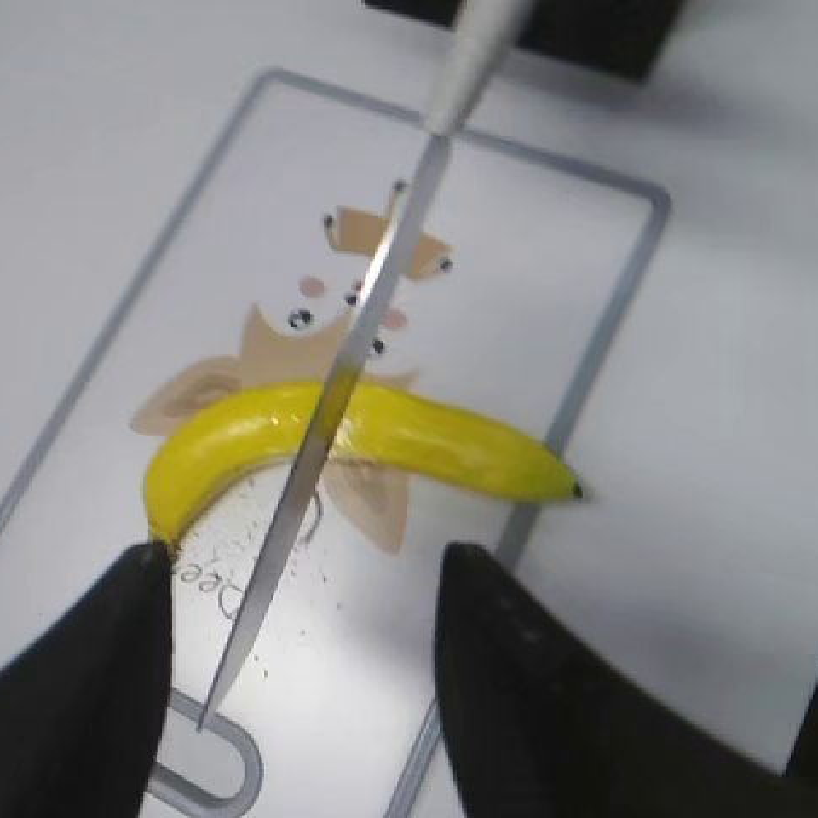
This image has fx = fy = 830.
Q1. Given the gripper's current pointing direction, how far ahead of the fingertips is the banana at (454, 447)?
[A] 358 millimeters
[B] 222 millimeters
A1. B

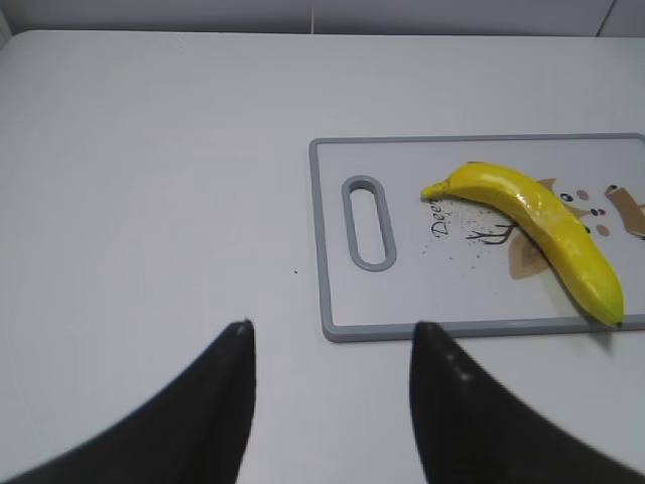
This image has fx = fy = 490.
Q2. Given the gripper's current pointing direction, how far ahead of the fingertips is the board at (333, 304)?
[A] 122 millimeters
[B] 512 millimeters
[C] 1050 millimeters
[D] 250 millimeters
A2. D

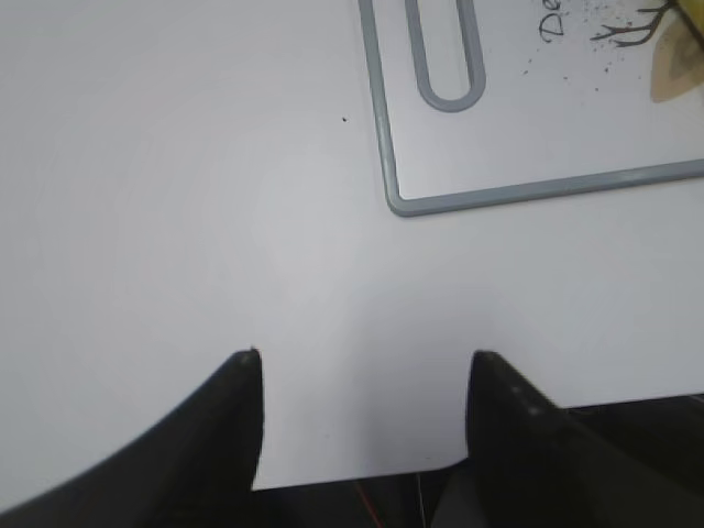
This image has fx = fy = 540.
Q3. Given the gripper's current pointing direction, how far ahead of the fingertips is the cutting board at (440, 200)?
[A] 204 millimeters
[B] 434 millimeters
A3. A

